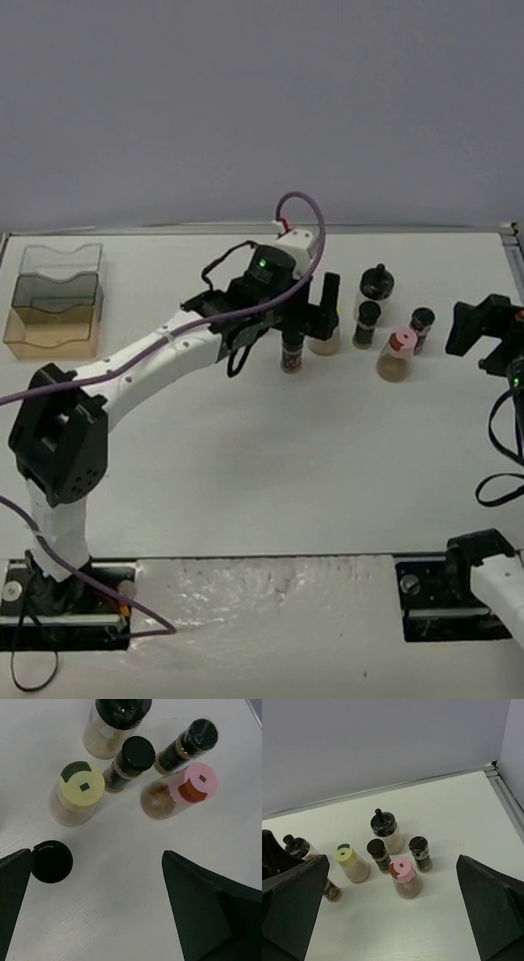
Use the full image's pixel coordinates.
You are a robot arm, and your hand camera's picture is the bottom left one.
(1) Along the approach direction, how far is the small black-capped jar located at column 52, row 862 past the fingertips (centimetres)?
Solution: About 2.5 cm.
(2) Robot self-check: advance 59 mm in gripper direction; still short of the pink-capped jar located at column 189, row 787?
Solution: Yep.
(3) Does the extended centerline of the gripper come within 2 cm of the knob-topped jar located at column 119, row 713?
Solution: Nope.
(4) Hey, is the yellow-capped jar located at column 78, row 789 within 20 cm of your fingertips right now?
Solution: Yep.
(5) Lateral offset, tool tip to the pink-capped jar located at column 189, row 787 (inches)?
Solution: 4.0 in to the right.
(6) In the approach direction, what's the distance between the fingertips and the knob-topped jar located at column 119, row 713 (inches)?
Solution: About 6.5 in.
